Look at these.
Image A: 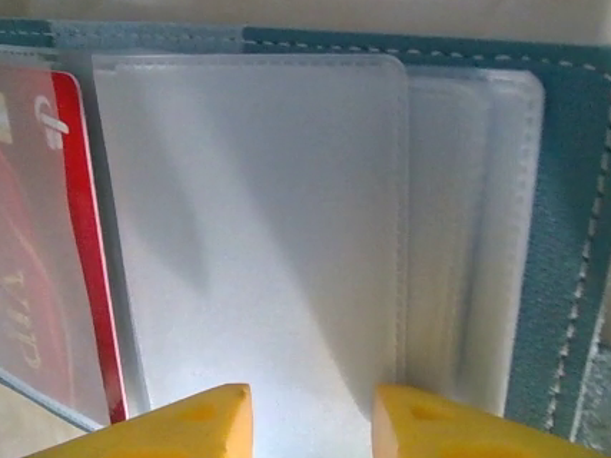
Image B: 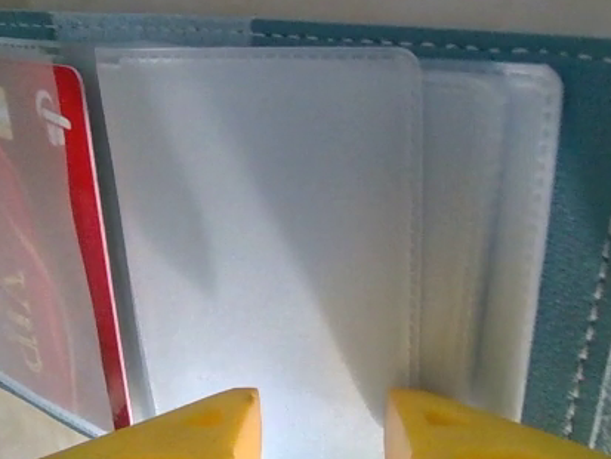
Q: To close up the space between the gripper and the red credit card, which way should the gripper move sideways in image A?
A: Left.
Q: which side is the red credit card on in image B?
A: Left.
